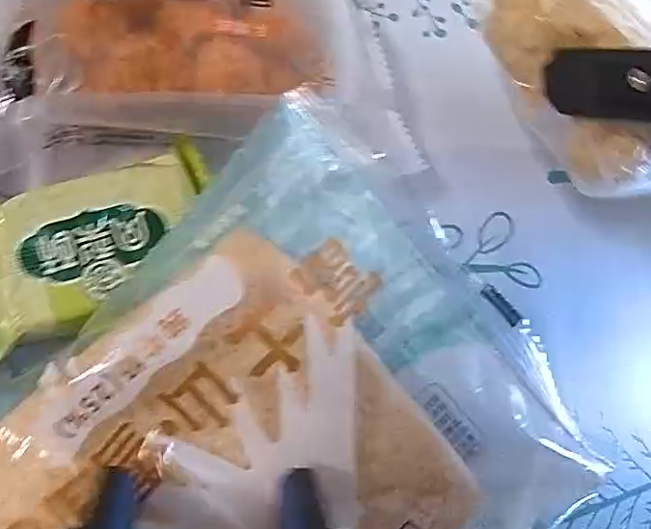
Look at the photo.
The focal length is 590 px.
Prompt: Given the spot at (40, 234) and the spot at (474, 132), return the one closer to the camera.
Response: The spot at (40, 234).

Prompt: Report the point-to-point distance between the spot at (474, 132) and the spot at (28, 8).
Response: I get 14.9 cm.

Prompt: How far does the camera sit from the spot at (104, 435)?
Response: It's about 11.1 cm away.

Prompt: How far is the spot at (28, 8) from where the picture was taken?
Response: 14.4 cm, roughly.

